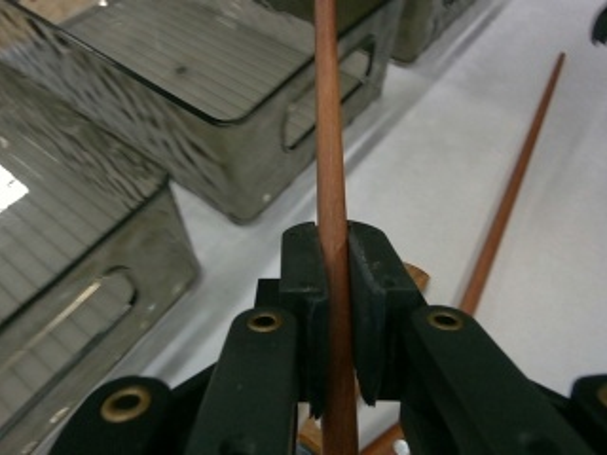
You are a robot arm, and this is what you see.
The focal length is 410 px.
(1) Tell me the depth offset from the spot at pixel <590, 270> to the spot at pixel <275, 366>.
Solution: about -158 millimeters
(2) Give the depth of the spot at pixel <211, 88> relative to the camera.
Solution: about 290 millimeters
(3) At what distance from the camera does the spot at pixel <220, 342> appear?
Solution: about 193 millimeters
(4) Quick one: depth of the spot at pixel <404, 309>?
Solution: about 77 millimeters
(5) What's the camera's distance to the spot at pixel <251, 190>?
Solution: about 208 millimeters
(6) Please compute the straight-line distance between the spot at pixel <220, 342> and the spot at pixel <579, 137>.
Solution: about 262 millimeters
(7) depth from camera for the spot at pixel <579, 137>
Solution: about 274 millimeters
